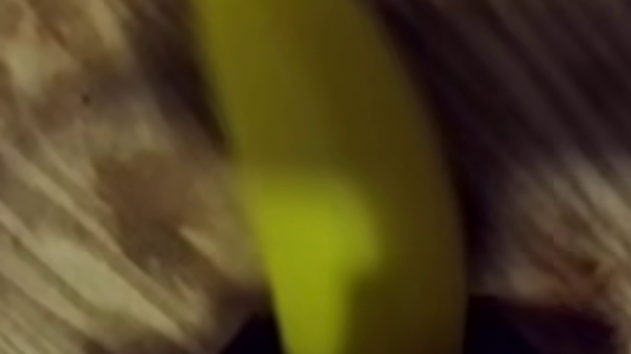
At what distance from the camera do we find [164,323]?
0.565ft

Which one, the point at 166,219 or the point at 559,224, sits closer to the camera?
the point at 559,224

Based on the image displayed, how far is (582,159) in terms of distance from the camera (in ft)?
0.421

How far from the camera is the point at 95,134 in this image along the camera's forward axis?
159 millimetres

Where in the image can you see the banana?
(313, 189)

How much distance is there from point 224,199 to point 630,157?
8.9 cm

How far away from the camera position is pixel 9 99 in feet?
0.535

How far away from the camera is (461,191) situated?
0.456 ft

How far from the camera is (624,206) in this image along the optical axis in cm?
12.8

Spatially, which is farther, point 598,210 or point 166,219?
point 166,219

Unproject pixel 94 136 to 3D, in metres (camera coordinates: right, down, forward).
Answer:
(-0.054, -0.009, 0.159)

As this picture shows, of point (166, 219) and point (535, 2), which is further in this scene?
point (166, 219)

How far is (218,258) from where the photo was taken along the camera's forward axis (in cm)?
16.1

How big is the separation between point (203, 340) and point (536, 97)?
10.2cm

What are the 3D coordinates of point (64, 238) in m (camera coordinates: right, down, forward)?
(-0.067, 0.017, 0.172)

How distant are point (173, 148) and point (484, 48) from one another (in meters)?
0.073

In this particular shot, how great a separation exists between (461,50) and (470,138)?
0.71 inches

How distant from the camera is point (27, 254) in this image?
0.178 m
